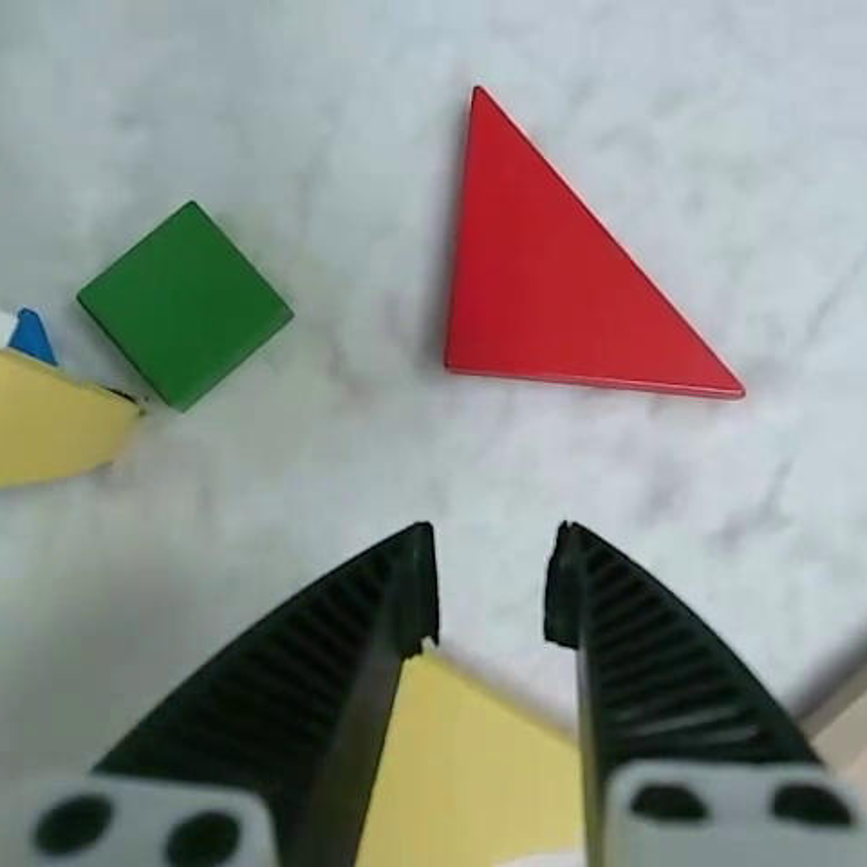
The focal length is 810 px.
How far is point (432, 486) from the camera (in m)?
0.192
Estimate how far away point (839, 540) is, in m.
0.192
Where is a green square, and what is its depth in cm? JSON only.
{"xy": [181, 302], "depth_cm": 18.7}
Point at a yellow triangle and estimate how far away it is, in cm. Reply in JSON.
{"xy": [479, 784], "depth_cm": 17.9}
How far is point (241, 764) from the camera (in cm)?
8.3
